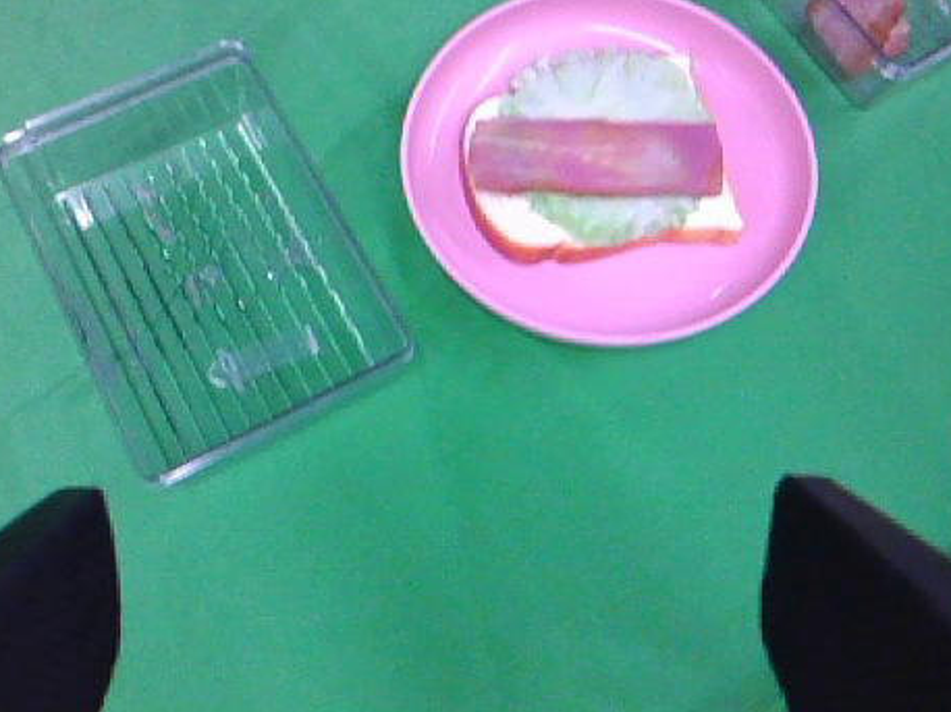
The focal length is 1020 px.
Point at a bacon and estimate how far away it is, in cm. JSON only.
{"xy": [513, 154], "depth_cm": 52.1}
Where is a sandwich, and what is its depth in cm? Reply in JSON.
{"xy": [592, 162], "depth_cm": 51.8}
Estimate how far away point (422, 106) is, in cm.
53.3
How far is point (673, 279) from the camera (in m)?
0.525
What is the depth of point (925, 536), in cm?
48.4
